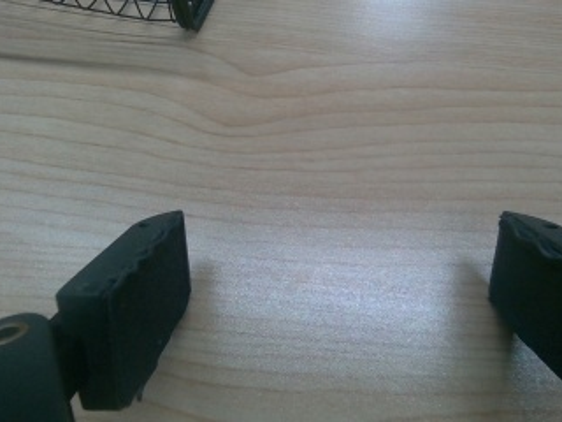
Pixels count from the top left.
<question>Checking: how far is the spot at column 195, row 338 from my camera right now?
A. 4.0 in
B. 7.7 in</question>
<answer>A. 4.0 in</answer>
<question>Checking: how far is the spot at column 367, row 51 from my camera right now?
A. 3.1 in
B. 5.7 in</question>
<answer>B. 5.7 in</answer>
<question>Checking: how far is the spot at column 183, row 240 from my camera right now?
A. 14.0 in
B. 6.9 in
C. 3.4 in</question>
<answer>C. 3.4 in</answer>
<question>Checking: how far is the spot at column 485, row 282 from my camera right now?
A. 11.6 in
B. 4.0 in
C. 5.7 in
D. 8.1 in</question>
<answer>B. 4.0 in</answer>
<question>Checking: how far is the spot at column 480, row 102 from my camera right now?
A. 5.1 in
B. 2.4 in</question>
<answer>A. 5.1 in</answer>
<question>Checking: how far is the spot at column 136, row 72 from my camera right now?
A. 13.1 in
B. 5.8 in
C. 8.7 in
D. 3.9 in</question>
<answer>B. 5.8 in</answer>
